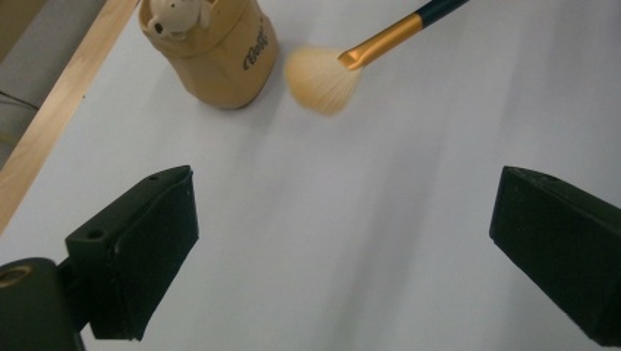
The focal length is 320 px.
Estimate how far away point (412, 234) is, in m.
0.184
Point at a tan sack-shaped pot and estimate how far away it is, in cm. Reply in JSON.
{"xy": [220, 54], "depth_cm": 20.7}
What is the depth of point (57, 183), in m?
0.292
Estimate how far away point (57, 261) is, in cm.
26.0
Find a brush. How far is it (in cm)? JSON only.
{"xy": [322, 69], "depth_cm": 11.1}
